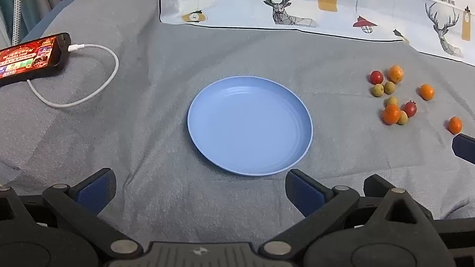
- The phone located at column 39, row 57 is where the blue plate located at column 249, row 125 needs to go. Does it have to move closer to the camera or farther from the camera? Return JSON.
- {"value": "closer"}
- Hey, quick question: would the blue plate located at column 249, row 125 be narrow enough for the gripper if the fingers open to 130 mm? Return JSON.
- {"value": false}
- Compared with the blue plate located at column 249, row 125, is the phone on the right or the left in the picture? Return JSON.
- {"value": "left"}
